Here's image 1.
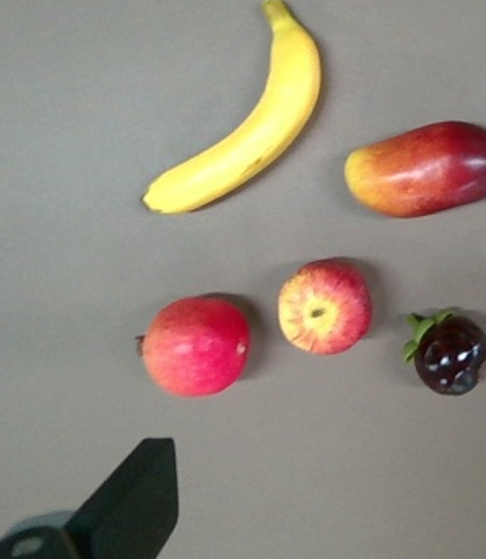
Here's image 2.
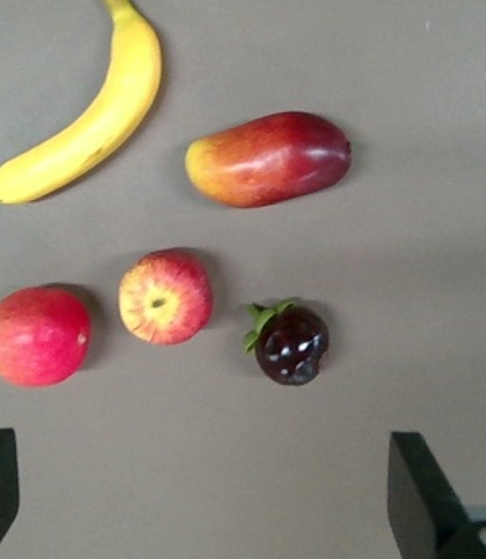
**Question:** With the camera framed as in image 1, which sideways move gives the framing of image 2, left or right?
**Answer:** right

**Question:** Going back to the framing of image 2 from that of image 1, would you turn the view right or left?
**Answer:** right

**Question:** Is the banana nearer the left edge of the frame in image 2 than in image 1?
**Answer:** yes

